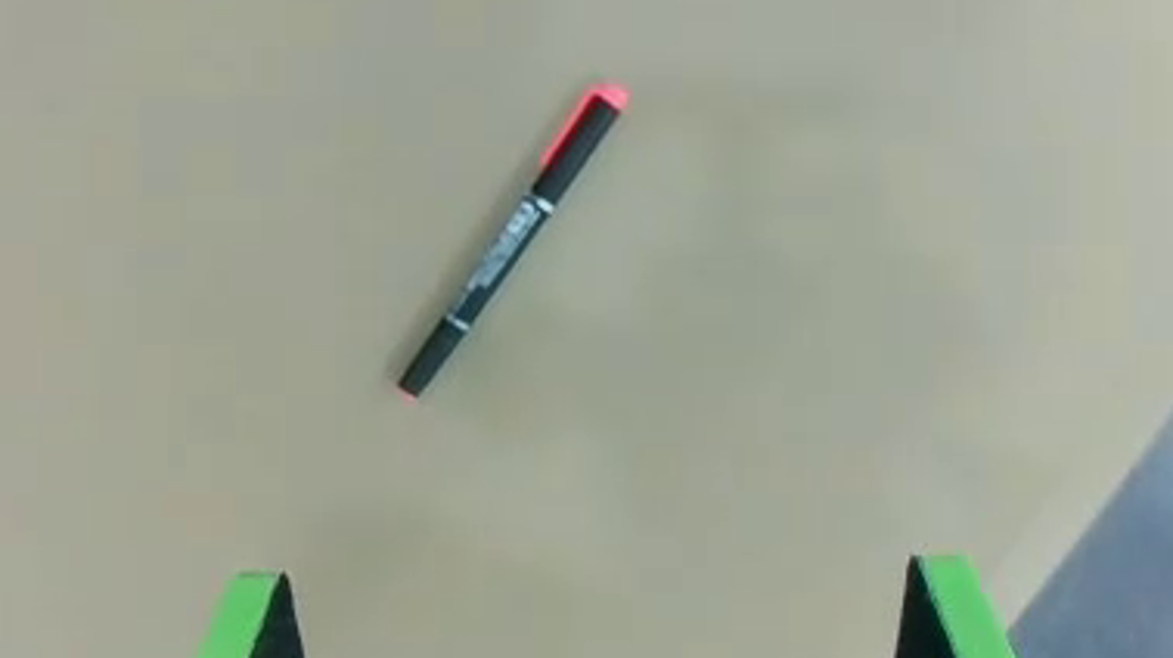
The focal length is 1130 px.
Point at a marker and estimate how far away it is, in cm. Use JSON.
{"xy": [600, 107], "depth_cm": 39.2}
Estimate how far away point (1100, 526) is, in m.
1.516
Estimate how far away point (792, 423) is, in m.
0.432
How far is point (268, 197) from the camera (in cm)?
39.3
